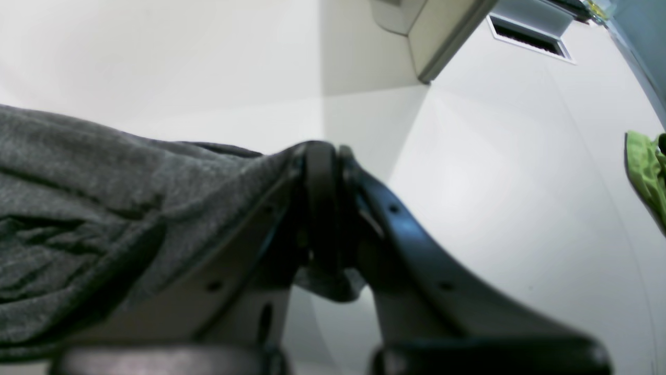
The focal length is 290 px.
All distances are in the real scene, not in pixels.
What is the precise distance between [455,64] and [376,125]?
9.73 inches

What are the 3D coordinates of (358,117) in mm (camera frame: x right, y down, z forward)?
(32, -89, 365)

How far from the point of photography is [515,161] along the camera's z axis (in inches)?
17.17

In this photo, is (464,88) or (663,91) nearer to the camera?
(464,88)

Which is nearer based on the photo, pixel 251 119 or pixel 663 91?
pixel 251 119

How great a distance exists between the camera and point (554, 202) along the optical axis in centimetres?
42.3

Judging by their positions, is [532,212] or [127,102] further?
[532,212]

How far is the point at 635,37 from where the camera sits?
36.99 inches

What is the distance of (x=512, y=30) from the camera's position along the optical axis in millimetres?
654

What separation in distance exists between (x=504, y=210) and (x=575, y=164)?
0.232 m

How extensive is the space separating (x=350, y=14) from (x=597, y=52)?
0.793 metres

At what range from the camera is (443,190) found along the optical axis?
0.357 m

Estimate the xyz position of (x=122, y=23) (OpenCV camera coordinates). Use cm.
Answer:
(-22.8, -17.8, 30.8)

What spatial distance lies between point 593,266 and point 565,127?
279 mm

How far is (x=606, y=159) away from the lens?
53.9 cm

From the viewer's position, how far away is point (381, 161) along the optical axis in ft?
1.133

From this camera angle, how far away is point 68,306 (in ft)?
0.567

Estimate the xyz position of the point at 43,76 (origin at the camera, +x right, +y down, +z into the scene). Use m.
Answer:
(-0.264, -0.101, 0.256)

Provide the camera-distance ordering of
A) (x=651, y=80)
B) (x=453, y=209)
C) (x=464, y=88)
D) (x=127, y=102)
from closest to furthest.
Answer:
(x=127, y=102) → (x=453, y=209) → (x=464, y=88) → (x=651, y=80)

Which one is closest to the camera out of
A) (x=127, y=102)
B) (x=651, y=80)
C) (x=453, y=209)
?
(x=127, y=102)

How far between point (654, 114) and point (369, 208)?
1.080m

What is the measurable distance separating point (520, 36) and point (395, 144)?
53.9 cm

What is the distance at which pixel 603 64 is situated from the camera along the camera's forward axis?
766 millimetres
